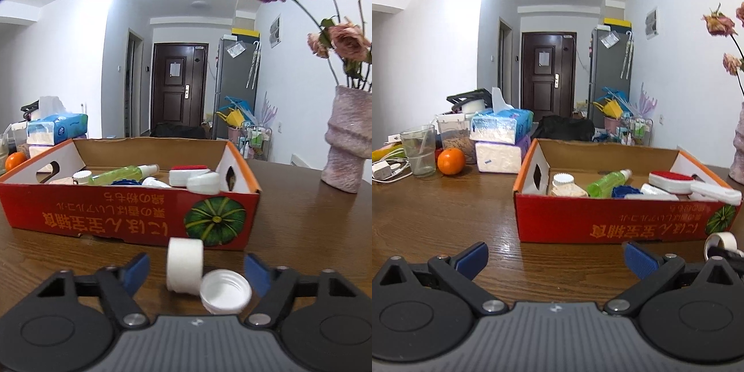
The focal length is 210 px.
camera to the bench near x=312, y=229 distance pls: 26.1 cm
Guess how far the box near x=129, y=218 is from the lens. 20.6 cm
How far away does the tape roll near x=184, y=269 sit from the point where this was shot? 14.8 cm
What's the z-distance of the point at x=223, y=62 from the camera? 255.4 cm
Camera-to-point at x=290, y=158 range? 143.2 cm
